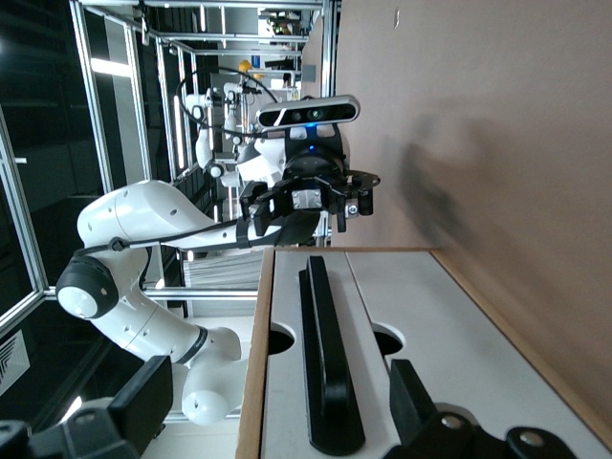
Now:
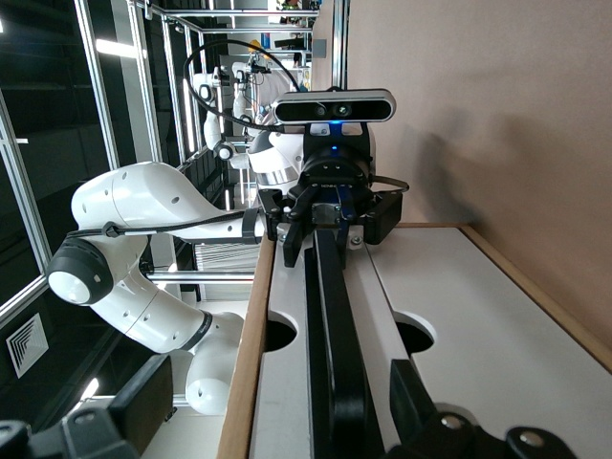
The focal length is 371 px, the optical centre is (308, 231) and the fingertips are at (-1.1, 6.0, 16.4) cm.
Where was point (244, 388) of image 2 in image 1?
[256, 381]
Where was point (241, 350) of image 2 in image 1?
[252, 350]
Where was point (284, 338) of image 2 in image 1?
[283, 344]
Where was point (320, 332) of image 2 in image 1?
[314, 338]
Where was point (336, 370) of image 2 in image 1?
[326, 364]
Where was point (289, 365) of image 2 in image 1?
[289, 365]
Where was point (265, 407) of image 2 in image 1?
[272, 395]
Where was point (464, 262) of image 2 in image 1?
[431, 281]
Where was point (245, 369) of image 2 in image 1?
[255, 366]
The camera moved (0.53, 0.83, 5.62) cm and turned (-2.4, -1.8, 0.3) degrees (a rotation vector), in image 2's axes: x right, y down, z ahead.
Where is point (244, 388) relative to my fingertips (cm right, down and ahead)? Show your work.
In image 1: (256, 381)
Lens distortion: small
With the camera's turn undone = (256, 381) rotated by (2.4, 1.8, -0.3) degrees = (269, 363)
Parallax in x = 269 - 244 = 25 px
Pixels from centre = 269 - 308 = -39 px
Depth = (focal length · move right - pixels from centre · move ahead) / parallax = (371 · 0.53 - (-39) · 5.62) / 25 = (196.63 - (-219.18)) / 25 = 415.81 / 25 = 16.6 cm
Right of the camera = (x - centre x) · depth / focal length = (244 - 308) · 16.6 / 371 = -2.9 cm
Down from the camera = (y - centre y) · depth / focal length = (388 - 231) · 16.6 / 371 = 7.0 cm
Offset = (right, down, depth) - fingertips = (-2.9, 7.0, 16.6) - (-1.1, 6.0, 16.4) = (-1.8, 1.0, 0.2) cm
Between the fingers? maybe
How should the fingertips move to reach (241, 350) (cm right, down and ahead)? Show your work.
In image 1: (252, 350)
Lens distortion: small
With the camera's turn undone = (252, 350) rotated by (2.4, 1.8, -0.3) degrees = (265, 333)
Parallax in x = 265 - 241 = 24 px
Pixels from centre = 265 - 308 = -43 px
Depth = (focal length · move right - pixels from centre · move ahead) / parallax = (371 · 0.53 - (-43) · 5.62) / 24 = (196.63 - (-241.66)) / 24 = 438.29 / 24 = 18.3 cm
Right of the camera = (x - centre x) · depth / focal length = (241 - 308) · 18.3 / 371 = -3.3 cm
Down from the camera = (y - centre y) · depth / focal length = (350 - 231) · 18.3 / 371 = 5.9 cm
Offset = (right, down, depth) - fingertips = (-3.3, 5.9, 18.3) - (-1.1, 6.0, 16.4) = (-2.2, -0.1, 1.9) cm
Between the fingers? no
